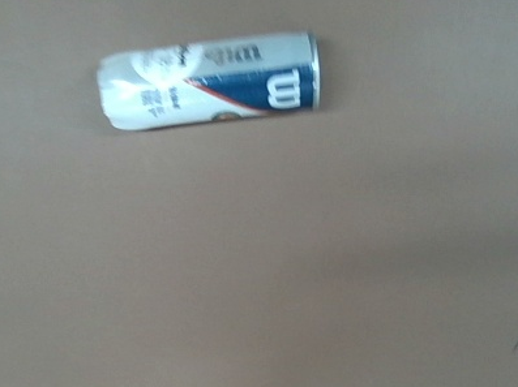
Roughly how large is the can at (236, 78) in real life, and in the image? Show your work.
True span ≈ 20.9 cm
Endpoints: (100, 94), (318, 69)
Apparent span = √((318 − 100)² + (94 − 69)²) = 219 px
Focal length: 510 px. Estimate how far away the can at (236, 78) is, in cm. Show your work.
Depth = focal length × true span ÷ apparent span = 510 × 20.9 ÷ 219 = 48.7 cm
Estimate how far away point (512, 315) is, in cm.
60.7
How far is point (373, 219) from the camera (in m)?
0.580
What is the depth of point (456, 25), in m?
0.526
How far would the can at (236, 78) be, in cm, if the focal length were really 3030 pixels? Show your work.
Depth = focal length × true span ÷ apparent span = 3030 × 20.9 ÷ 219 = 289.2 cm
